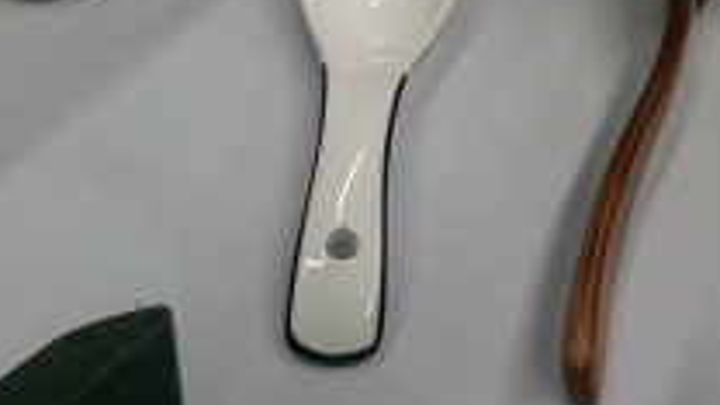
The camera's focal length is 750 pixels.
Is the spot at pixel (434, 205) in excess of 20 cm from the lens? Yes or no? Answer: No
distance from camera to the white spoon at (358, 112)? A rough figure will do. Answer: 16 cm
What's the distance from my viewpoint to the spot at pixel (555, 250)? A rough figure will do. Answer: 15 cm
Is the spot at pixel (264, 382) farther from the camera than the spot at pixel (22, 385), or is it the other way around? Answer: The spot at pixel (264, 382)
Looking at this photo, what's the depth of the spot at pixel (503, 316)? A rough figure will do. Answer: 14 cm
I'm wondering how far the white spoon at (358, 112) is from the spot at pixel (167, 188). A rough figure will do. Answer: 4 cm
What depth does the camera see the spot at pixel (437, 320) at? A rough figure will do. Answer: 14 cm
